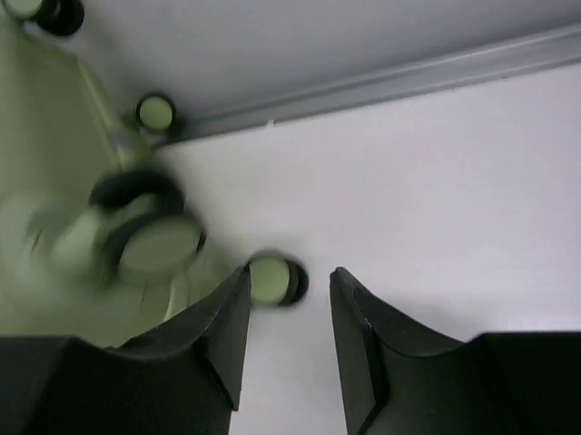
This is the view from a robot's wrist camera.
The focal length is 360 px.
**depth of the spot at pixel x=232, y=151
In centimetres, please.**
Depth: 47 centimetres.

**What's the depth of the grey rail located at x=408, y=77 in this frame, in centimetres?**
41 centimetres from the camera.

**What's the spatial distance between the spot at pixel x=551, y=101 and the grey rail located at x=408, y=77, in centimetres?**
approx 14 centimetres

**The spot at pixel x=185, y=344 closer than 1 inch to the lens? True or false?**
false

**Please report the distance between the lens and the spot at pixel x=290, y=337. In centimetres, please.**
That's 35 centimetres.

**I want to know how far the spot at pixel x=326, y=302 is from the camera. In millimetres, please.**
The spot at pixel x=326, y=302 sits about 352 millimetres away.

